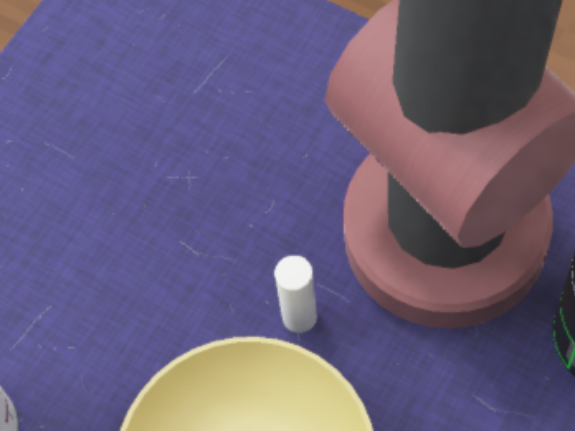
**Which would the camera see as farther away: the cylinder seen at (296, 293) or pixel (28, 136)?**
pixel (28, 136)

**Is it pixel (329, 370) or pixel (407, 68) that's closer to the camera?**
pixel (407, 68)

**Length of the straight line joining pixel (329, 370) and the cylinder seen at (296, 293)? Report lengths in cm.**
5.2

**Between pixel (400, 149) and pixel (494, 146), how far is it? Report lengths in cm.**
5.5

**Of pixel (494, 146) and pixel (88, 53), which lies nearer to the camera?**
pixel (494, 146)

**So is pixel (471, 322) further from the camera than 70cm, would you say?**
Yes

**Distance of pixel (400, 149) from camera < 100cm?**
Yes

